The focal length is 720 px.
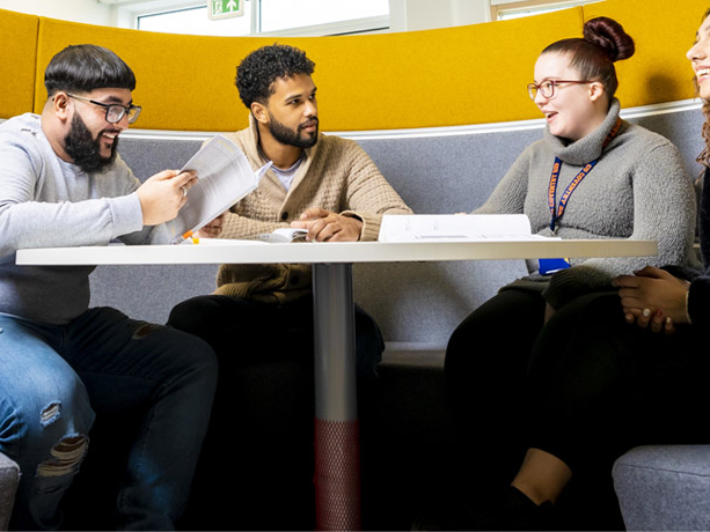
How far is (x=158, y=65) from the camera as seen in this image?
2056mm

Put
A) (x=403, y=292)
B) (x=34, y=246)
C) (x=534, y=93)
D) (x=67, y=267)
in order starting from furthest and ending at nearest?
(x=403, y=292), (x=534, y=93), (x=67, y=267), (x=34, y=246)

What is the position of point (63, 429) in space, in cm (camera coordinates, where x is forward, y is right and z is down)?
(101, -41, 23)

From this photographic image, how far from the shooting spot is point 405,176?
6.79 ft

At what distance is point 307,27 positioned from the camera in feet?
14.2

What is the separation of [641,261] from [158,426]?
0.92 m

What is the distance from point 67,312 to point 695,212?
4.03 feet

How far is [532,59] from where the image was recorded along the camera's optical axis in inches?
77.9

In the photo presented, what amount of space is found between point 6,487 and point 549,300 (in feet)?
2.98

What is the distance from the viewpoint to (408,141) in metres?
2.08

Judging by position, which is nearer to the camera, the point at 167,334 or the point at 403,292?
the point at 167,334

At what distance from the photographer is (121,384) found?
1245 millimetres

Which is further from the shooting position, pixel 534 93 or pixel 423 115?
pixel 423 115

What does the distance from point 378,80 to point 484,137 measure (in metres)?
0.36

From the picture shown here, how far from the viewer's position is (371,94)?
2.12m

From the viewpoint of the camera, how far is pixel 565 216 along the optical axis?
5.13ft

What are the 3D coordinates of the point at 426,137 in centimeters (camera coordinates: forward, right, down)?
(208, 21, -37)

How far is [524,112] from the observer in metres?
1.98

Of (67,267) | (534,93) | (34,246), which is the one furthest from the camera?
(534,93)

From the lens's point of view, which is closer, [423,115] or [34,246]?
[34,246]

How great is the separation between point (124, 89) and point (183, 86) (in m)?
0.80

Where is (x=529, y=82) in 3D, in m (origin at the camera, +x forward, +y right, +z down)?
(1.98, 0.48, -0.51)

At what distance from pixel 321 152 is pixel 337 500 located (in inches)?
38.3
